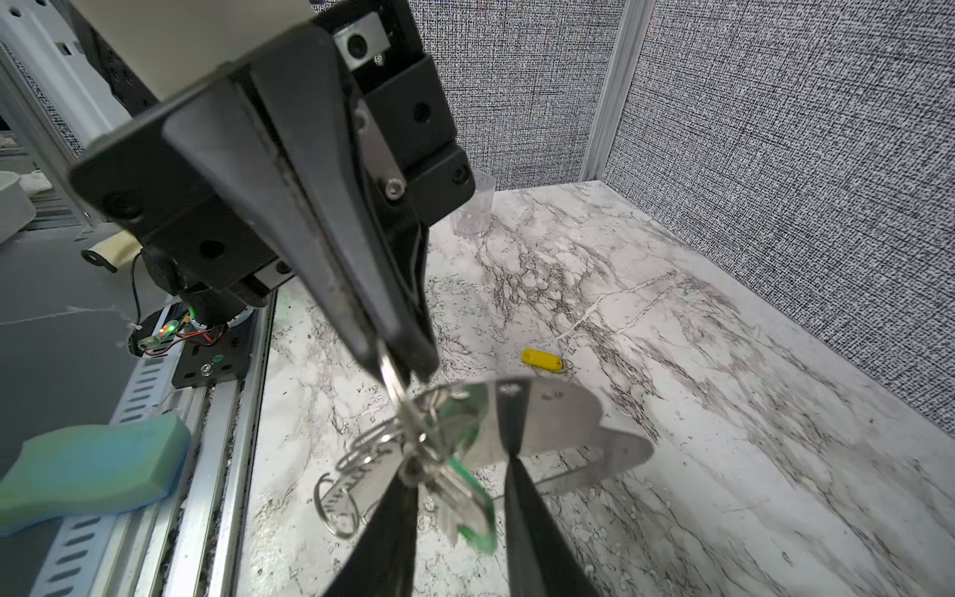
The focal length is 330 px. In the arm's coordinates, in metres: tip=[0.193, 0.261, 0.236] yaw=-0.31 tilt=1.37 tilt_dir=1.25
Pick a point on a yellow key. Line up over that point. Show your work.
Yellow key: pixel (542, 359)
Spot straight below the gripper: below the picture
Error right in the picture ≈ 0.112 m
Error up in the picture ≈ 0.223 m
Picture right, in the arm's axes = (cos(yaw), sin(yaw)) = (cos(-0.31), sin(-0.31)) = (0.952, -0.305)
Picture up, in the arm's axes = (-sin(yaw), cos(yaw)) = (0.305, 0.952)
Move = error right · picture right + error up · picture up = 0.112 · (0.952, -0.305) + 0.223 · (0.305, 0.952) = (0.175, 0.178) m
Goal = tip + move = (0.193, 0.261) + (0.175, 0.178) = (0.368, 0.439) m
Length of the move = √(0.175² + 0.178²) = 0.250 m
Lined up already (within 0.02 m)? 0.250 ≥ 0.02, so no
